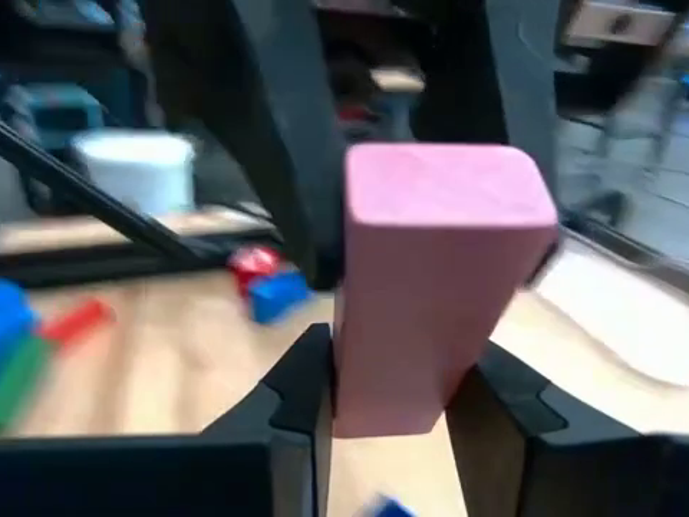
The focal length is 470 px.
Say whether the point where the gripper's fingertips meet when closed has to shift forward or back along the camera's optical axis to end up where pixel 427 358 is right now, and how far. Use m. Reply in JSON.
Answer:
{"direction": "back", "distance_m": 0.032}

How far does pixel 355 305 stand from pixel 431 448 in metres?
0.269

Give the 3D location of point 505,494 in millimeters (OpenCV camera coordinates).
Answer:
(24, 35, 68)

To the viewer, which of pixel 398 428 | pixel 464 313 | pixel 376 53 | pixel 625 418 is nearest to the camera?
pixel 464 313

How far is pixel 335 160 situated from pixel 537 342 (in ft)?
1.267

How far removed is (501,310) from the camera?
0.221ft

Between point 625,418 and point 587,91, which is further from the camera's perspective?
point 625,418

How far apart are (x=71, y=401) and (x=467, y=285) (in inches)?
13.97

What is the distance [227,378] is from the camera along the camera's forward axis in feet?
1.163

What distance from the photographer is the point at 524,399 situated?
0.068 m

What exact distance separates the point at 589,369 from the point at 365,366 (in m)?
0.359

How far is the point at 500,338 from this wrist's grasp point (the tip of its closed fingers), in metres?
0.331

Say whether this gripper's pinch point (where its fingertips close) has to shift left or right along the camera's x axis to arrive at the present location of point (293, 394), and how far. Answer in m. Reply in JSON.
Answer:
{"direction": "left", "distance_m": 0.018}

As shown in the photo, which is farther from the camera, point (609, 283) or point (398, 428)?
point (609, 283)

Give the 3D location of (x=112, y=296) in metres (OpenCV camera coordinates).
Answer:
(-0.228, 0.037, 0.455)

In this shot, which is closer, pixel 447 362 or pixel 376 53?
pixel 447 362

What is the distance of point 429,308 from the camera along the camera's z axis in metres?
0.066

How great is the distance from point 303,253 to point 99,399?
0.330 meters

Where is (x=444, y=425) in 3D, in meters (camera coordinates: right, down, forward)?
(0.068, 0.114, 0.317)

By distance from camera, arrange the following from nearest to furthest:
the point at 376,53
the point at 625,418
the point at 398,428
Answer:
the point at 398,428
the point at 376,53
the point at 625,418

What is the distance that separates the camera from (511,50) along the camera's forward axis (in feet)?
0.276

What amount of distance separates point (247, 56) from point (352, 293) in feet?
0.129

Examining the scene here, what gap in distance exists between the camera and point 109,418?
1.037 feet

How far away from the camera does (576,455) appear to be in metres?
0.051

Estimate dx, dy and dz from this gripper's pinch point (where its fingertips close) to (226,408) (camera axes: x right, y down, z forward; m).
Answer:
(-0.094, 0.087, 0.218)

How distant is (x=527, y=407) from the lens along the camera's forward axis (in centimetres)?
6.6

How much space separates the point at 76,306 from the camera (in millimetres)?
431
